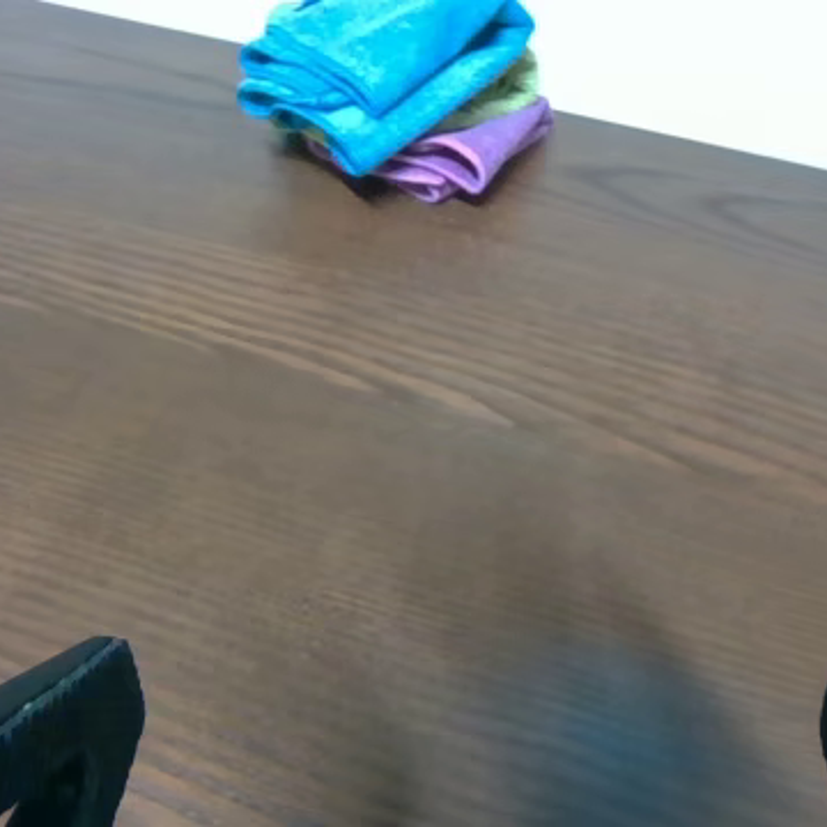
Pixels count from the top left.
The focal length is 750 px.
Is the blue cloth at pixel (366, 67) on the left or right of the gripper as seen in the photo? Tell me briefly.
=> Confirmed: left.
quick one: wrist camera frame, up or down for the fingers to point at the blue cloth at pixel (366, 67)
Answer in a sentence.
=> It's up.
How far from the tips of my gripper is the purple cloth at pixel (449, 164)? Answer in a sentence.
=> Distance is 39 cm.
